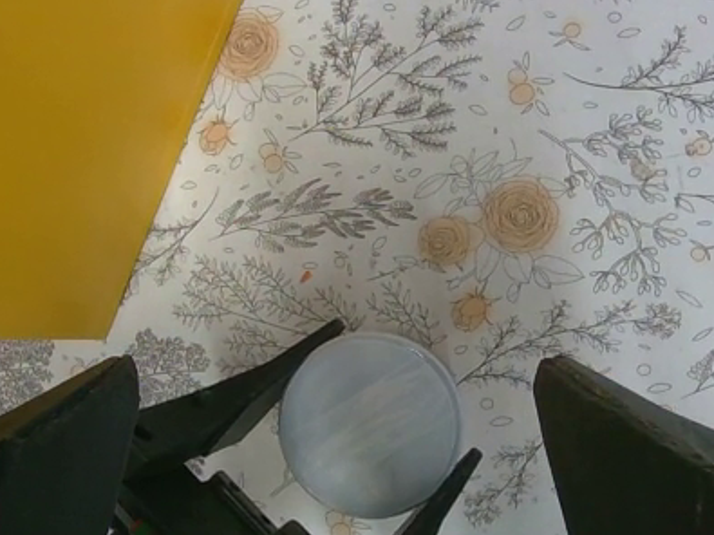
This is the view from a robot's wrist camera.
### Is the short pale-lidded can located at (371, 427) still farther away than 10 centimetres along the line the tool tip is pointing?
No

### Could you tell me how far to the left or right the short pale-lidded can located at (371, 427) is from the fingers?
Right by 1.3 centimetres

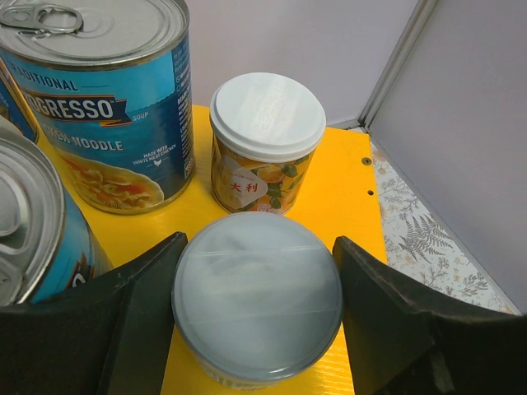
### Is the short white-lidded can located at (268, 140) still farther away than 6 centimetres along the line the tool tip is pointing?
No

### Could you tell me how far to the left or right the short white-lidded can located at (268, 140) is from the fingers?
Right by 0.5 centimetres

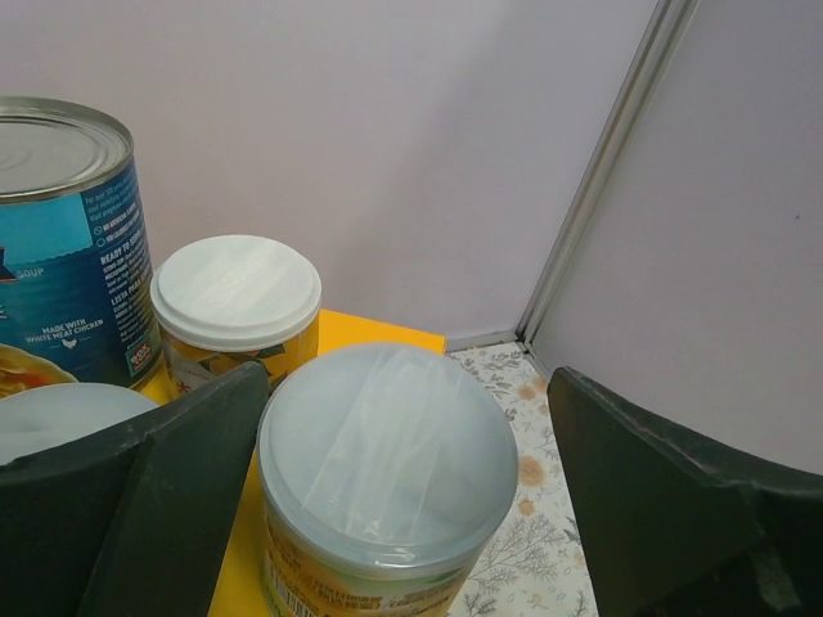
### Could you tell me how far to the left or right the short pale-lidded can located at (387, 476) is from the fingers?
Left by 0.3 centimetres

